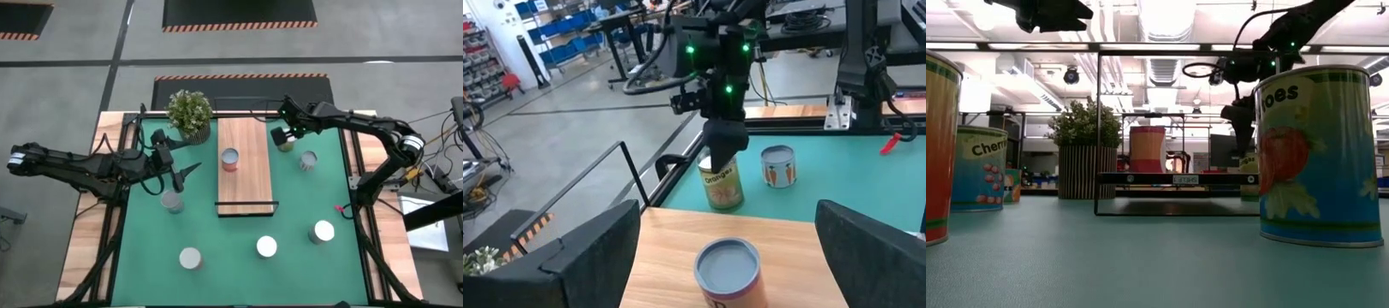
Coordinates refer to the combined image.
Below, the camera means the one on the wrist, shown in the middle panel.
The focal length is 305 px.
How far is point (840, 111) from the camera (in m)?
0.72
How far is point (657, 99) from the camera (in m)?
3.83
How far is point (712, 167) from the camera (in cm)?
48.0
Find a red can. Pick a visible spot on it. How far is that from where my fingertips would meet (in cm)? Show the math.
Where the fingertips would meet: at (729, 212), depth ≈ 11.0 cm
Red can: at (726, 279), depth ≈ 29.0 cm
Forward = object depth − fingertip depth = 29.0 − 11.0 = 18.0 cm
Right of the fingertips ≈ 1.4 cm
Down from the fingertips ≈ 9.5 cm
Straight-line distance = √(forward² + right² + down²) = √(18.0² + 1.4² + 9.5²) = 20.4 cm
